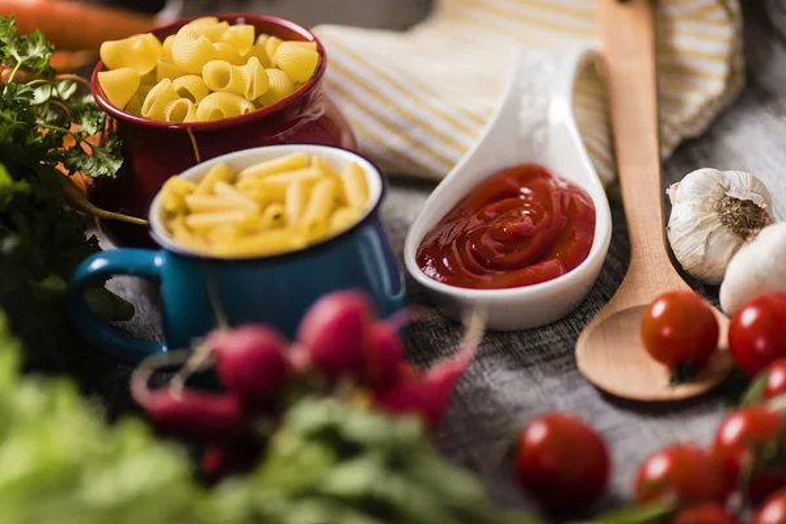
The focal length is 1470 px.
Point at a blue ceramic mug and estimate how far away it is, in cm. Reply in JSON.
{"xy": [244, 277], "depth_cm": 45.7}
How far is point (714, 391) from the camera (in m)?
0.482
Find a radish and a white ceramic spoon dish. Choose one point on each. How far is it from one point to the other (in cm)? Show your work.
Radish: pixel (187, 405), depth ≈ 41.7 cm
White ceramic spoon dish: pixel (506, 147), depth ≈ 58.7 cm
Difference across the image ≈ 13.5 cm
Depth difference = 58.7 - 41.7 = 17.0 cm
Distance = sqrt(difference across the image^2 + depth difference^2) = sqrt(13.5^2 + 17.0^2) = 21.7 cm
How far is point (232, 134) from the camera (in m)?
0.525
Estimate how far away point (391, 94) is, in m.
0.638
